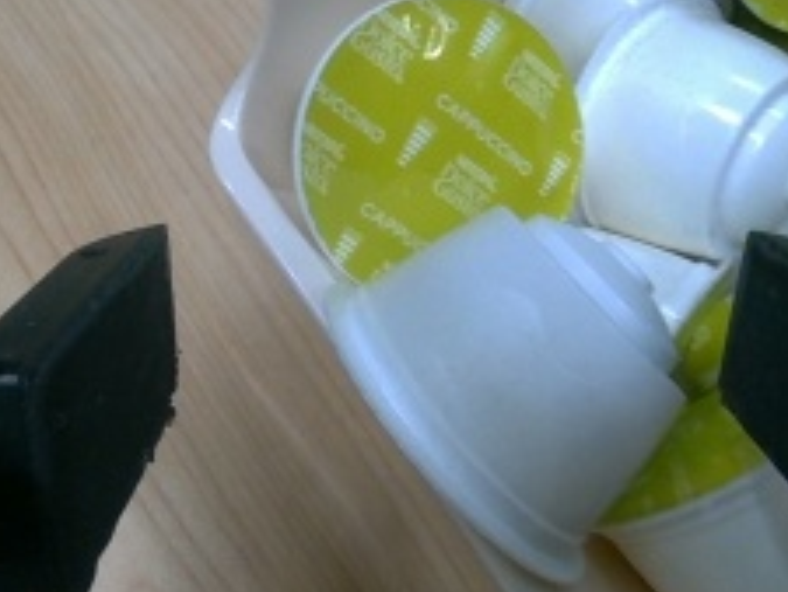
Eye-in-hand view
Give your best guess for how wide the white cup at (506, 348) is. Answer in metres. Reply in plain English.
The width across the white cup at (506, 348) works out to 0.041 metres.
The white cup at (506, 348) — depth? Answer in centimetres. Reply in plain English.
The estimated depth of the white cup at (506, 348) from the camera is 9.5 centimetres.
